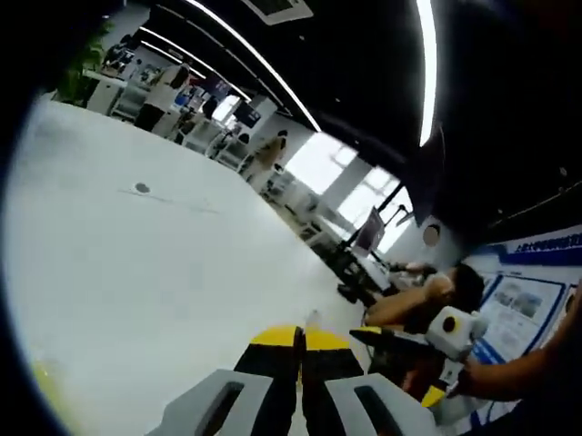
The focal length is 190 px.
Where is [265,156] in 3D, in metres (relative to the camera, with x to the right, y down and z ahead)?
(-0.674, -1.548, 3.451)

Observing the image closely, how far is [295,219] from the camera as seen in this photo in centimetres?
464.5

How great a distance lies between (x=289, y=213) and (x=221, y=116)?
12.682ft

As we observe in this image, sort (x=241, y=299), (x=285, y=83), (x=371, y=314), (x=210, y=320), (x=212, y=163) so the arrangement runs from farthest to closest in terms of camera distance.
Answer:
(x=285, y=83) → (x=212, y=163) → (x=371, y=314) → (x=241, y=299) → (x=210, y=320)

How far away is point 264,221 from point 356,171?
459.9 cm

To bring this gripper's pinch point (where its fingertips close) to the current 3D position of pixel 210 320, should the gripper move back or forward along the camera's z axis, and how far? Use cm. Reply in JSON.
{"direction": "forward", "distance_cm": 10.8}

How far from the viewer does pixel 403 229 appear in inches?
159.66

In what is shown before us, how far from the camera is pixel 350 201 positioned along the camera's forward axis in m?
4.701

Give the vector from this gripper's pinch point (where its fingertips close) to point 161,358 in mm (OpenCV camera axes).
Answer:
(-146, 79, 9)

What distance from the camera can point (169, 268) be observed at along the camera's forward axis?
0.804 ft

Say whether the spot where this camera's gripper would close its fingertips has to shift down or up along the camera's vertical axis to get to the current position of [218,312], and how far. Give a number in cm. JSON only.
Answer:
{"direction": "down", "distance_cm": 6.2}

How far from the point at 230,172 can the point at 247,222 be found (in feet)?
1.965

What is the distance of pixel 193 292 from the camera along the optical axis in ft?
0.814

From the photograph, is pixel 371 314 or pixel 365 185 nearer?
pixel 371 314

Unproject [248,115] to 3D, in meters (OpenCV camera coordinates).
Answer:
(-0.980, -2.273, 3.001)

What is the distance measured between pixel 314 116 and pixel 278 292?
5.318 metres

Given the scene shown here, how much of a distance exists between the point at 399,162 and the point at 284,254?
158.66 inches

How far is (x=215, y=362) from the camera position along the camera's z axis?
181 millimetres

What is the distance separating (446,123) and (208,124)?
3.181m

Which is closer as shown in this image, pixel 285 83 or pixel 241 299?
pixel 241 299

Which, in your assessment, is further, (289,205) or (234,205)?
(289,205)

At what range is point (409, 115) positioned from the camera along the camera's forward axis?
2230mm

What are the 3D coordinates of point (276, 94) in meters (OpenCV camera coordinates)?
(-0.705, -4.163, 4.489)

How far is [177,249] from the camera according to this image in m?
0.290

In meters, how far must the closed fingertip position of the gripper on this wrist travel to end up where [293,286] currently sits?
0.370

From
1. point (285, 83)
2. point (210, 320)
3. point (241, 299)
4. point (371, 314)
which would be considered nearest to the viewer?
point (210, 320)

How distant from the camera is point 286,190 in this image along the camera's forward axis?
4.820 m
